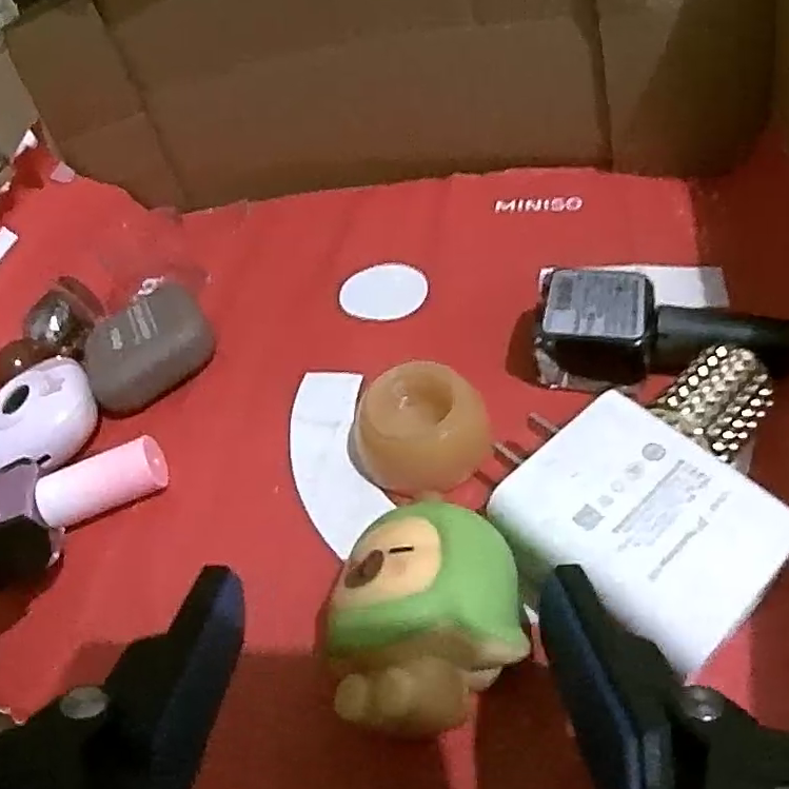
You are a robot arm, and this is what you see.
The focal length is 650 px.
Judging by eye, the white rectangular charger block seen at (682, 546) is 11.6 centimetres from the camera.
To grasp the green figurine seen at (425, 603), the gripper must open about 3.8 centimetres.
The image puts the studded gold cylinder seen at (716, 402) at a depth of 14.0 centimetres.
